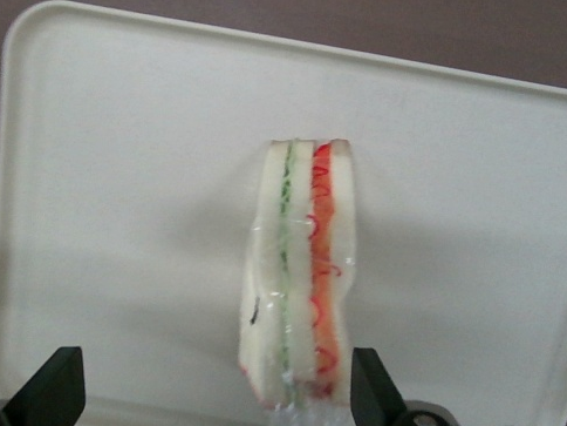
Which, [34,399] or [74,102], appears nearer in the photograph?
[34,399]

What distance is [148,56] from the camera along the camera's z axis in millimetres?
259

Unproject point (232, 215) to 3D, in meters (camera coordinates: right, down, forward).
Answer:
(-0.032, 0.001, 0.279)

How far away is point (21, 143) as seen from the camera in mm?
265

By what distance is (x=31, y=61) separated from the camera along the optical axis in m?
0.256

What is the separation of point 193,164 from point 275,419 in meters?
0.148

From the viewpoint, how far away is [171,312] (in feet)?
0.951

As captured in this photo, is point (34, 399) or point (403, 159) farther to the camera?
point (403, 159)

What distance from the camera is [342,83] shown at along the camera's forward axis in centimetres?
26.6

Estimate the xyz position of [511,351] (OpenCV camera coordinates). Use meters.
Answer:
(0.147, 0.089, 0.304)

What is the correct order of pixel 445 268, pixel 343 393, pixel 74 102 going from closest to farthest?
1. pixel 343 393
2. pixel 74 102
3. pixel 445 268

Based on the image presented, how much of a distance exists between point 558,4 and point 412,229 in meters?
0.149

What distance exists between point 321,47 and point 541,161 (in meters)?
0.148

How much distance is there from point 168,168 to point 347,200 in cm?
10.9

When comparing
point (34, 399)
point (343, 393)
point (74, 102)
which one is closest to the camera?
point (34, 399)

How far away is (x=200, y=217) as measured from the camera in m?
0.278

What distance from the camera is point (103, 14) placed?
0.253 meters

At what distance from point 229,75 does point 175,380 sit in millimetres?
199

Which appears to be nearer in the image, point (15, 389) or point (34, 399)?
point (34, 399)

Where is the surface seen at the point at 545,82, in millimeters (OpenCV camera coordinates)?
(151, -76, 271)

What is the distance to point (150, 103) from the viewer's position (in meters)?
0.264

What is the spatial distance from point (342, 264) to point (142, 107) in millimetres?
148

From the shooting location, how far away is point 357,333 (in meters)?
0.298
